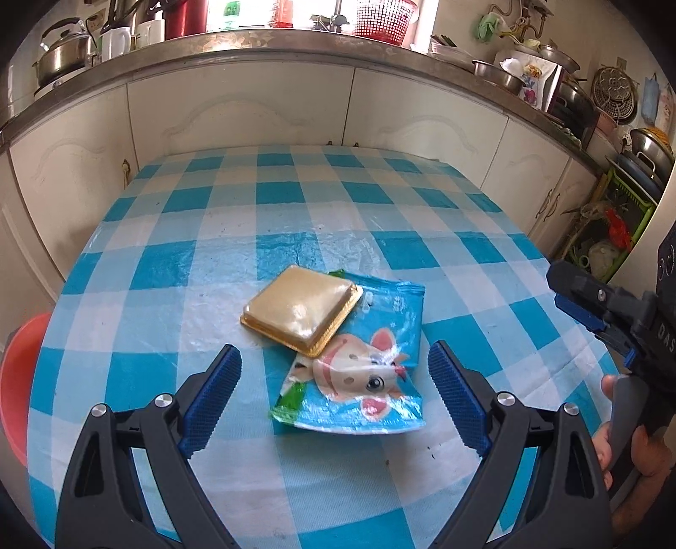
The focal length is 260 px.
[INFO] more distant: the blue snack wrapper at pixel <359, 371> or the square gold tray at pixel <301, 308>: square gold tray
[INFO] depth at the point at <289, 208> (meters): 0.27
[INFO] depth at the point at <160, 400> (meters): 0.06
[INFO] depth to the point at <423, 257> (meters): 0.24
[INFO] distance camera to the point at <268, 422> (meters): 0.12
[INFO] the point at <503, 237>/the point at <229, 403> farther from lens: point at <503, 237>
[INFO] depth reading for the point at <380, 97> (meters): 0.39
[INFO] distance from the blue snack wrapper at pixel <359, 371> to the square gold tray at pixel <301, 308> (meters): 0.05
